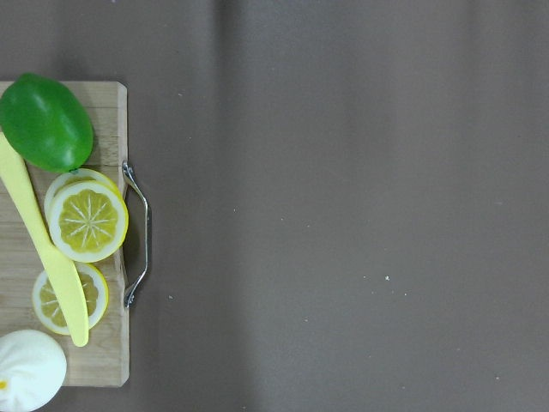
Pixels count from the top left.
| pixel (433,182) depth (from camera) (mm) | 320 |
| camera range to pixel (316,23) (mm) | 315 |
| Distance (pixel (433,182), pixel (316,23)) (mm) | 158 |
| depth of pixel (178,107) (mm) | 318 |
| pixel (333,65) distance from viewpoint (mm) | 317 |
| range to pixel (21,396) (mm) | 275 |
